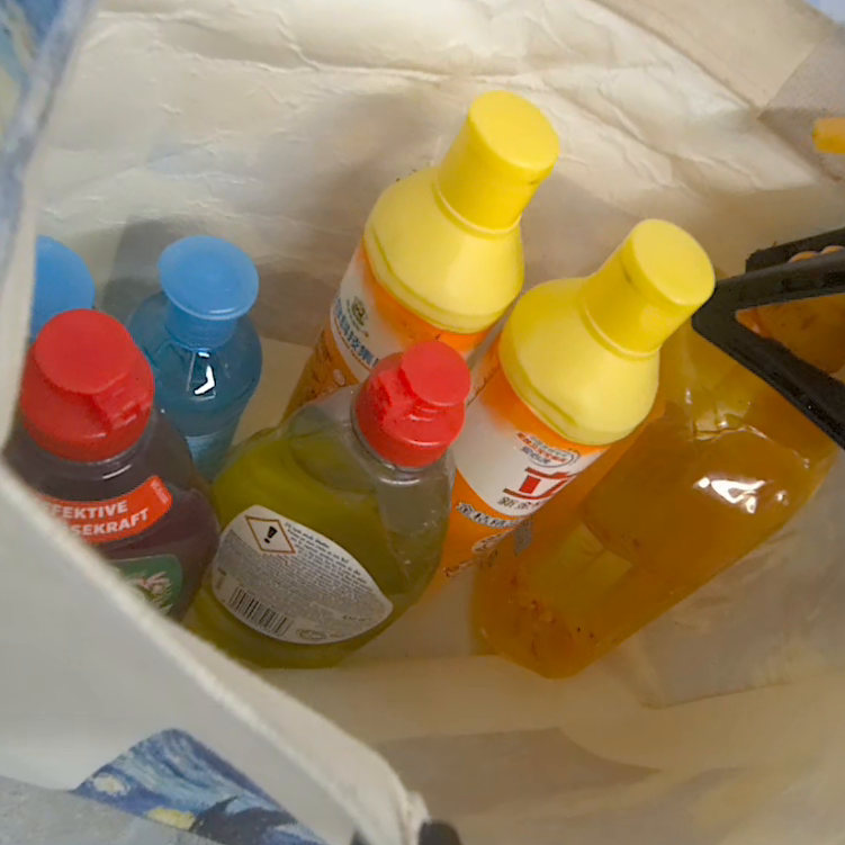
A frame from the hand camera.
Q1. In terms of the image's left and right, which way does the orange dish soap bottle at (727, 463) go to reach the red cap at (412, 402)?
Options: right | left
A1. left

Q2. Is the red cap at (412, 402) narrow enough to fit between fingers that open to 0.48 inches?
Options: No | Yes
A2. No

